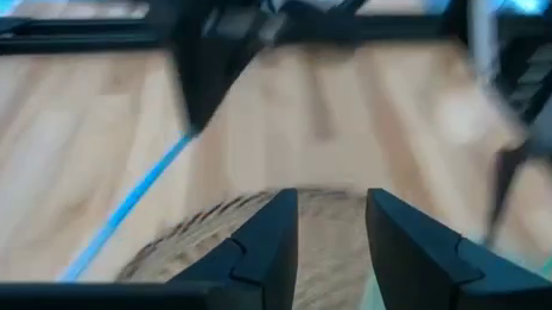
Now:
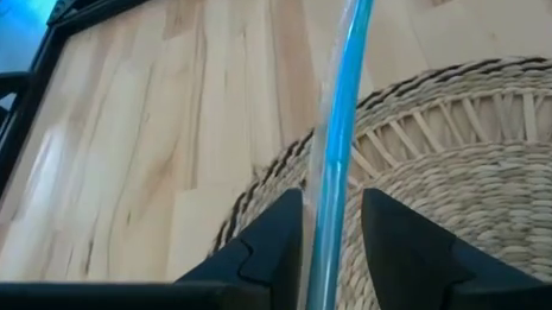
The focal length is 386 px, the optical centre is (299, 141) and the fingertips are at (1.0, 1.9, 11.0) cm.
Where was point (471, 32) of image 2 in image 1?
[336, 168]
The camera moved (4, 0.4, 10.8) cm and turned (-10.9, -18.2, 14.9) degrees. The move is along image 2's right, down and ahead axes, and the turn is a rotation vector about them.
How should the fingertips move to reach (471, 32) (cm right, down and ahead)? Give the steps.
In image 1: (336, 168)
Lens distortion: small
With the camera's turn undone = (336, 168) rotated by (10.9, 18.2, -14.9) degrees = (464, 65)
Disparity in y = 65 - 32 = 33 px
Pixels from centre = 65 - 141 = -76 px
Depth = (focal length × move down - pixels from centre × move ahead) / disparity = (386 × 0.4 - (-76) × 10.8) / 33 = (154.4 - (-820.8)) / 33 = 975.2 / 33 = 29.6 cm
Right of the camera ≈ 13.3 cm
Down from the camera ≈ -8.4 cm
From the fingertips = (right, down, depth) - fingertips = (13.3, -8.4, 29.6) - (1.0, 1.9, 11.0) = (12.3, -10.3, 18.6) cm
Would the fingertips close on that exact spot? no
